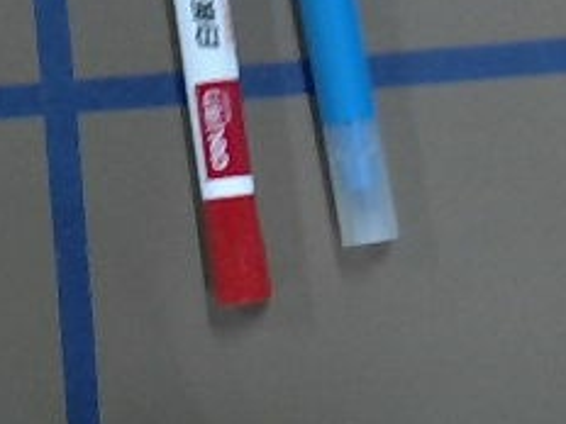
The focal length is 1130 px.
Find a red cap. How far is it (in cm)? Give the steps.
Position in the image: (235, 247)
Endpoints: (225, 197), (245, 303)
Span in the image = √((245 - 225)² + (303 - 197)²) = 108 px
True span ≈ 3.0 cm
Distance from the camera = focal length × true span / span in the image = 1130 × 3.0 / 108 = 31.4 cm
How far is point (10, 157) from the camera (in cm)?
33.4
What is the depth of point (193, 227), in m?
0.329
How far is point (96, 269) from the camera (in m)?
0.333
